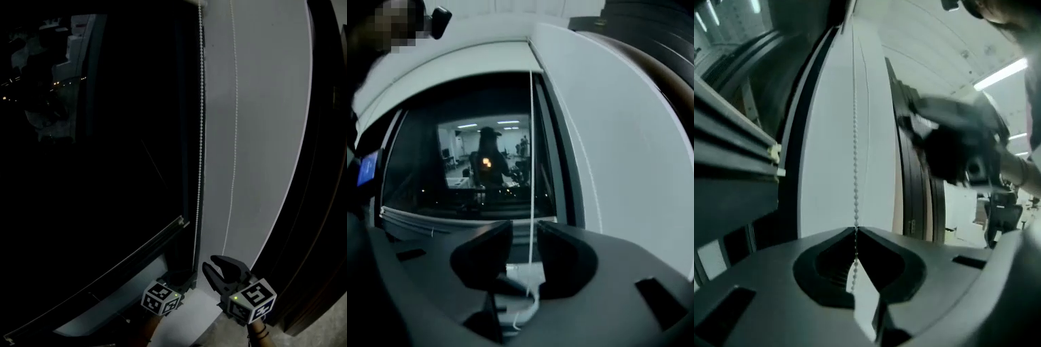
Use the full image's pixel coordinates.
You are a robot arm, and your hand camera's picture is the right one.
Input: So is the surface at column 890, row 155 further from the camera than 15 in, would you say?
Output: no
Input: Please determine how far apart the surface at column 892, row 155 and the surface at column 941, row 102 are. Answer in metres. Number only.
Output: 0.22
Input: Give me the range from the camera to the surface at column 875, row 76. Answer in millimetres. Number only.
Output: 323
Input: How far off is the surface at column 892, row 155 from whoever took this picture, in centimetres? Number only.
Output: 31
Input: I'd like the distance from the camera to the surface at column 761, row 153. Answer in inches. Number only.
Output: 4
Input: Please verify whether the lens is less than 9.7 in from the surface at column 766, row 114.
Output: yes
